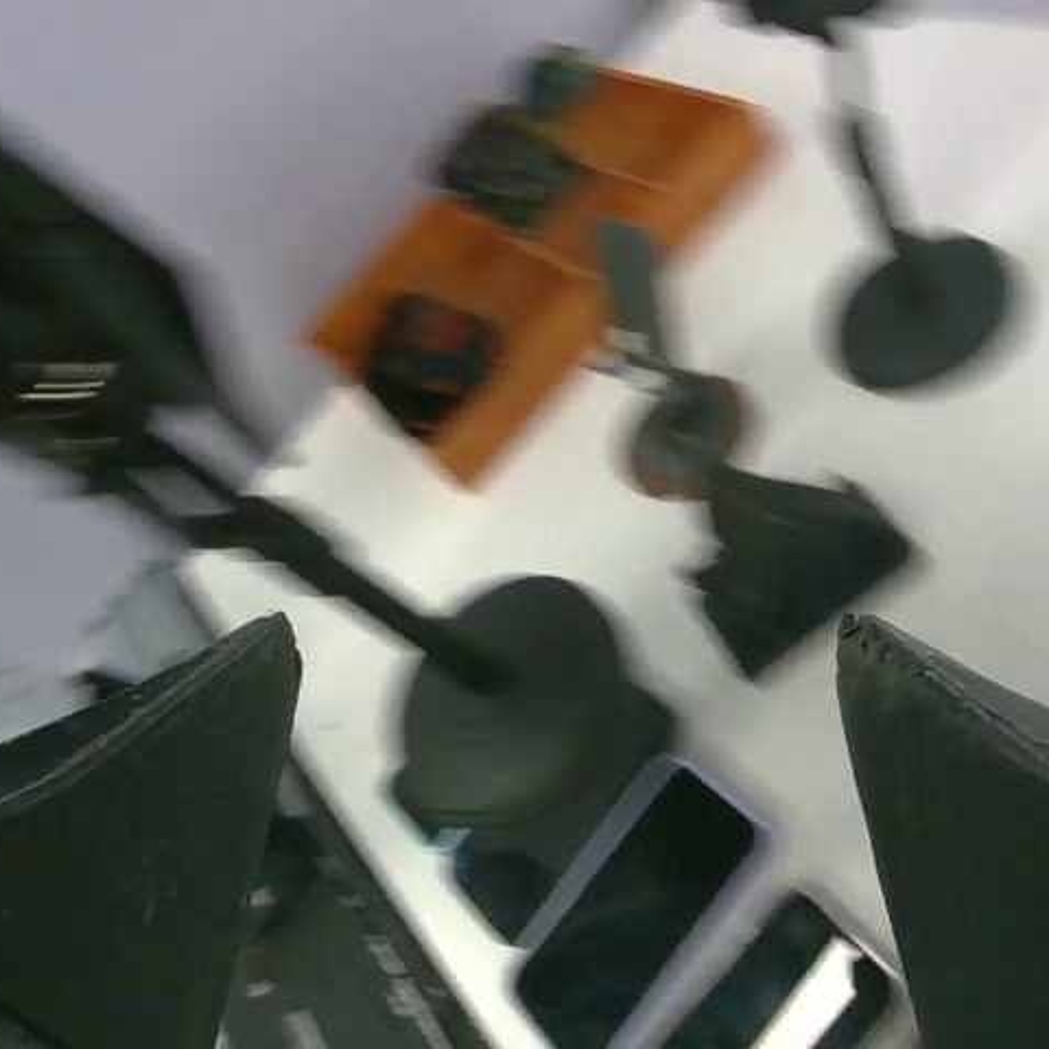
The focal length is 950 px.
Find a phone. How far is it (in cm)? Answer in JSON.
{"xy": [588, 973], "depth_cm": 45.9}
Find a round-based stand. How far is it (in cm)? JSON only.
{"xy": [923, 315], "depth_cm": 54.6}
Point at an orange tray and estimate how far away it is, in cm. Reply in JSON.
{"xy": [665, 140], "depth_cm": 74.8}
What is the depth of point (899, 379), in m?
0.537
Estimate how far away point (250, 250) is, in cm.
80.5
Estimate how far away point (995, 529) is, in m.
0.476
